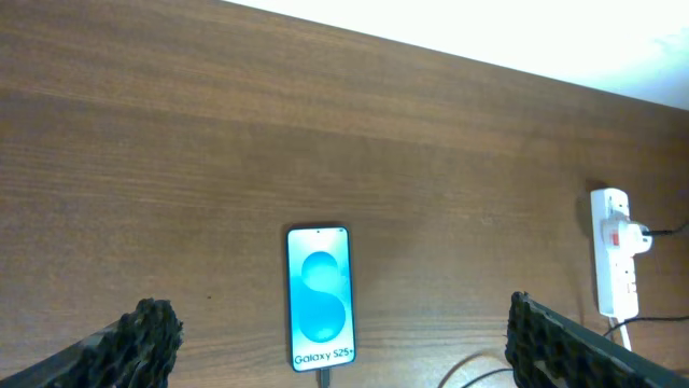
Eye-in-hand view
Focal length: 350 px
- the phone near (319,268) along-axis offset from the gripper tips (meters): 0.257
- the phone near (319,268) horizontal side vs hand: left
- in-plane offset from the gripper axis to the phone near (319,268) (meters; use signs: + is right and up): [-0.030, -0.185]
